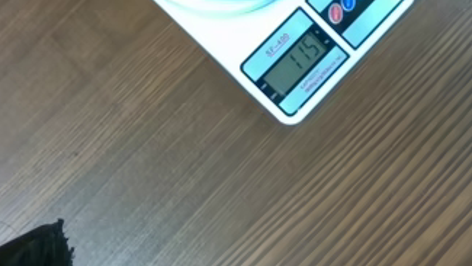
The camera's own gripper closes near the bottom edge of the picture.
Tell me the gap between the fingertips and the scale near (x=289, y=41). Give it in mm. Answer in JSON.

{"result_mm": 274}

